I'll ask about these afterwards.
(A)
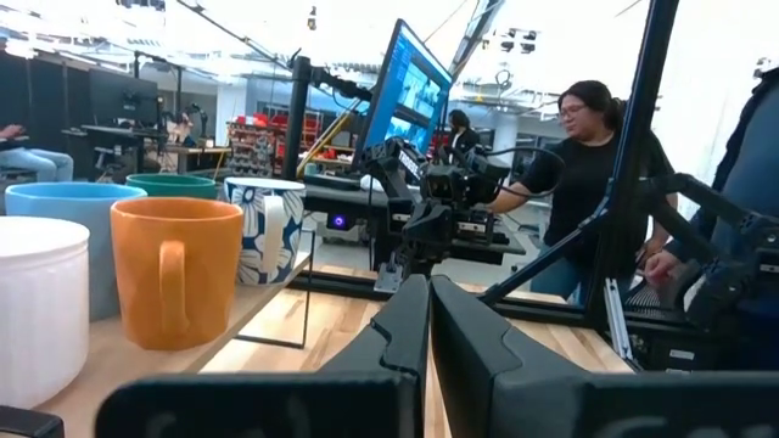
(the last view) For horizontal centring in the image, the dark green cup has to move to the right.
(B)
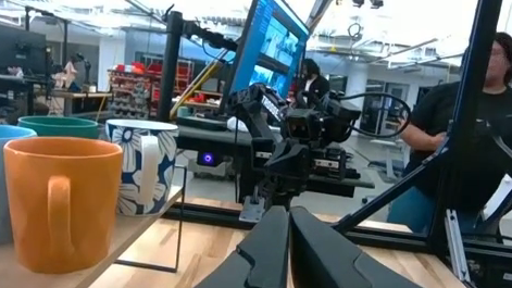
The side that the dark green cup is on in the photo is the left.
